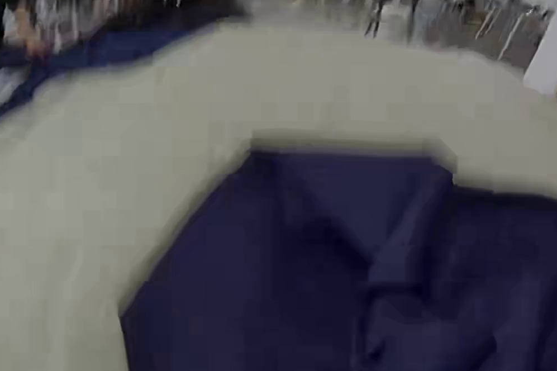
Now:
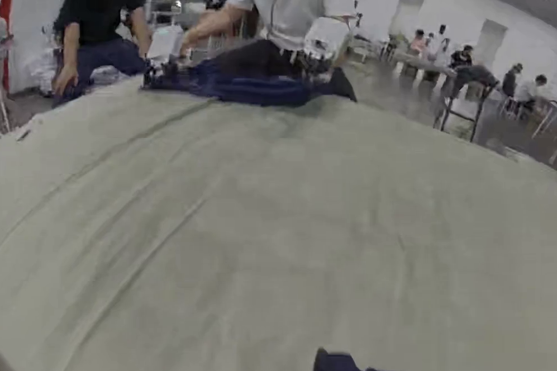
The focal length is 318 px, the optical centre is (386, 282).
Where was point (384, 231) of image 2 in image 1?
[254, 151]
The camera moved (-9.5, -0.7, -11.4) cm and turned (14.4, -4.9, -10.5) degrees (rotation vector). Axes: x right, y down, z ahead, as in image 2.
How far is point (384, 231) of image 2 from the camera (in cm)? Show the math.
Same point in image 1: (254, 151)
Lens distortion: too large to triangulate
Depth by eye ≈ 47.2 cm
